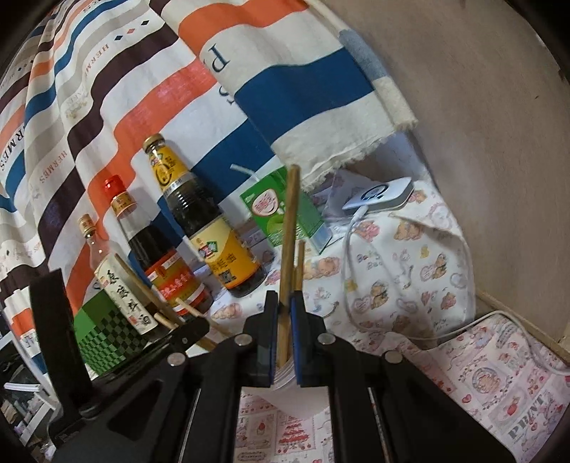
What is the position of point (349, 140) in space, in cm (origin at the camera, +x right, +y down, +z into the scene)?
(6.1, -9.2, 18.0)

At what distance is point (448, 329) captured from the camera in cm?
27.0

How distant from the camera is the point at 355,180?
12.87 inches

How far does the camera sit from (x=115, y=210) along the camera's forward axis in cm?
25.6

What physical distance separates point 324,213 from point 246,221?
0.11m

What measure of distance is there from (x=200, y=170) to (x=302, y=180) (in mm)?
160

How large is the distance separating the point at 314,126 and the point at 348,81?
0.08 m

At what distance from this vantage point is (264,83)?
0.16 metres

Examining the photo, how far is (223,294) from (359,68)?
1.167ft

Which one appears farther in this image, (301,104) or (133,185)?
(133,185)

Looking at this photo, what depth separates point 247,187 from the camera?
29.1cm

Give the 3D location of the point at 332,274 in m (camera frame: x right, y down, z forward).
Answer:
(0.056, 0.039, 0.247)

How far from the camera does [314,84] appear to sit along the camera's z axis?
0.567 ft

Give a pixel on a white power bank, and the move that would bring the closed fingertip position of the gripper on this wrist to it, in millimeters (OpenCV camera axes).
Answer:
(381, 194), offset (117, -91, 110)

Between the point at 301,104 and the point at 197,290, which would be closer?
the point at 301,104

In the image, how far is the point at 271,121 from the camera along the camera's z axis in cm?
17.6

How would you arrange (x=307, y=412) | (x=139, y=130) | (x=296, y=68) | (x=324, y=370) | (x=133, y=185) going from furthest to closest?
1. (x=133, y=185)
2. (x=139, y=130)
3. (x=307, y=412)
4. (x=296, y=68)
5. (x=324, y=370)

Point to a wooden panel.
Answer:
[481, 142]

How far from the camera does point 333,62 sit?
0.571ft
